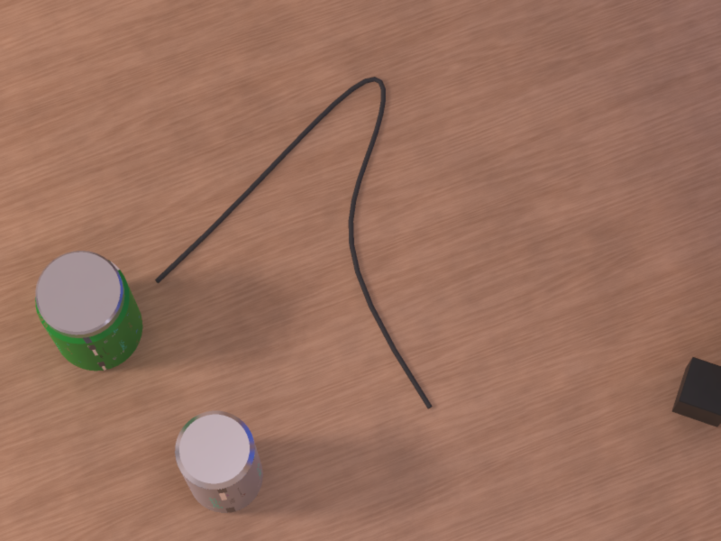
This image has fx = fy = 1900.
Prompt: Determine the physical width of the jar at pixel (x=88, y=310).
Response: 0.08 meters

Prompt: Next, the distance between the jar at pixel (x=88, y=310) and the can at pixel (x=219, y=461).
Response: roughly 0.17 meters

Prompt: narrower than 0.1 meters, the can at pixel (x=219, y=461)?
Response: yep

